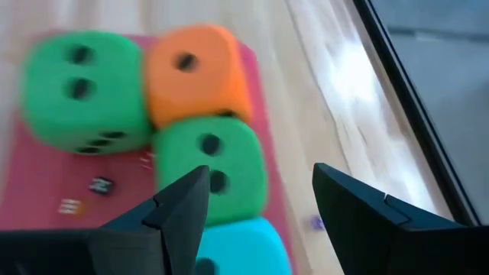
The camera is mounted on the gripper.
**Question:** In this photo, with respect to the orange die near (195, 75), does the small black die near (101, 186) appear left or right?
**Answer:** left

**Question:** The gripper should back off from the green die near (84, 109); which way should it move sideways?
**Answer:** right

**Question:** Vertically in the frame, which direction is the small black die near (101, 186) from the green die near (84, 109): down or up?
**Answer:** down

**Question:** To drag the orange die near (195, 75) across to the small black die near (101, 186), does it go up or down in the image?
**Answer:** down

